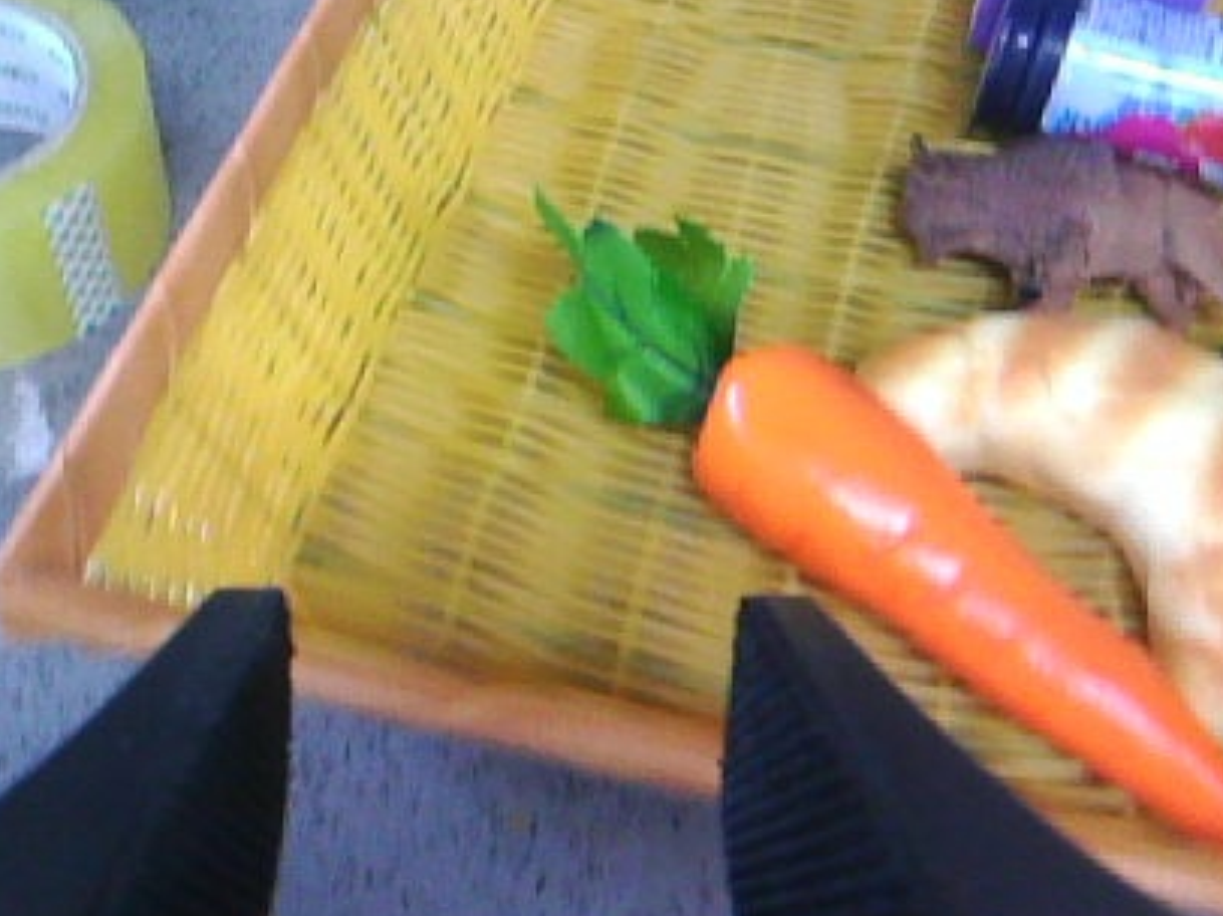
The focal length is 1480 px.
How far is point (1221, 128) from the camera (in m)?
0.39
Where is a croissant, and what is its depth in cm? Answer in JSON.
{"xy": [1107, 417], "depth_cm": 32.2}
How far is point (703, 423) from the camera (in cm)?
33.4
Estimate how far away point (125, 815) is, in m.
0.08
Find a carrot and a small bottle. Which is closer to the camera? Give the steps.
Carrot: pixel (805, 456), depth ≈ 31.0 cm
Small bottle: pixel (1194, 94), depth ≈ 39.0 cm
Compare the depths: 31.0 < 39.0
Closer: carrot
